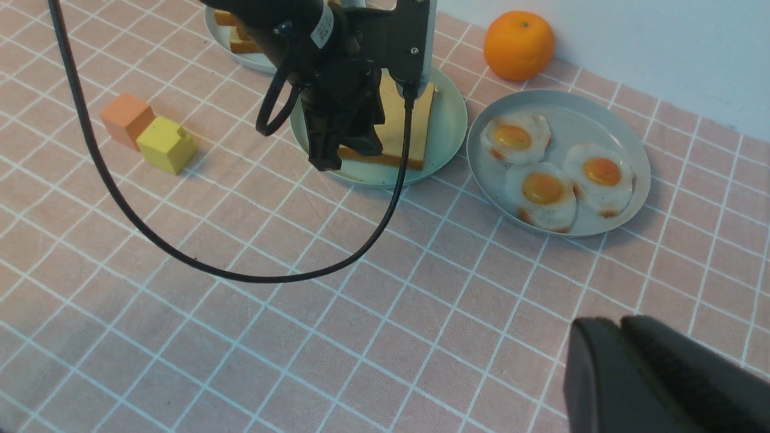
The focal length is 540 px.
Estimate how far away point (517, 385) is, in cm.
45.3
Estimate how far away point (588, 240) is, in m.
0.533
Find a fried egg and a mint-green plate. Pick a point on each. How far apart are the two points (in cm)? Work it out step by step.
Fried egg: at (597, 169), depth ~ 56.8 cm
Mint-green plate: at (581, 121), depth ~ 61.1 cm
Difference across the image ~ 5.8 cm
Depth difference = 61.1 - 56.8 = 4.3 cm
Total distance = sqrt(difference across the image**2 + depth difference**2) = sqrt(5.8**2 + 4.3**2) = 7.2 cm
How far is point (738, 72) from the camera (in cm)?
58.3
